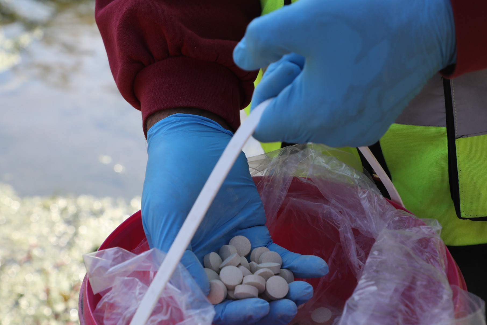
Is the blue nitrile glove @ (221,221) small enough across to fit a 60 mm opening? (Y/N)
N

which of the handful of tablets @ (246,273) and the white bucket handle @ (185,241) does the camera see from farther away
the handful of tablets

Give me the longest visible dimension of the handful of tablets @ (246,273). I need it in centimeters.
roughly 6.7 cm

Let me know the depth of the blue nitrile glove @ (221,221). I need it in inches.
roughly 23.2 in

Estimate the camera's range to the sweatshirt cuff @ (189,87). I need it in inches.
roughly 23.1 in

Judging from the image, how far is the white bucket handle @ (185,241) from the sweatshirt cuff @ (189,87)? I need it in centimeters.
roughly 22.1 cm

